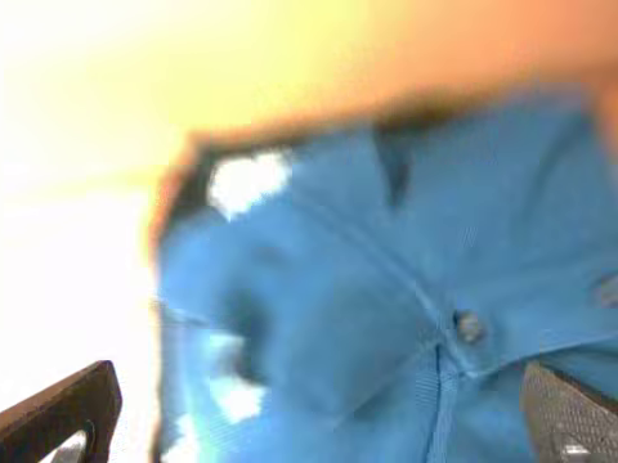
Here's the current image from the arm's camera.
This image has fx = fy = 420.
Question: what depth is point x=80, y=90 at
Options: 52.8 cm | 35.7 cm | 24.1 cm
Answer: 24.1 cm

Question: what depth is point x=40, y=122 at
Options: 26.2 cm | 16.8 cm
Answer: 26.2 cm

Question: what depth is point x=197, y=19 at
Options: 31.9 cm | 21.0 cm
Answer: 21.0 cm

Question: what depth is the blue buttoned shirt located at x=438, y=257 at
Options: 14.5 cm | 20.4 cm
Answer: 20.4 cm

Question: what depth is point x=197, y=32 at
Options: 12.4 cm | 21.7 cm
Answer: 21.7 cm

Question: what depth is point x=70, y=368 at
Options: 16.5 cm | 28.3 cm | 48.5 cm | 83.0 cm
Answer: 28.3 cm

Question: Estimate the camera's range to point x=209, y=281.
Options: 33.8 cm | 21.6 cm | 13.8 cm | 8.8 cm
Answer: 21.6 cm

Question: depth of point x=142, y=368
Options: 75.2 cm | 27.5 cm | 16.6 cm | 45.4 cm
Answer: 27.5 cm

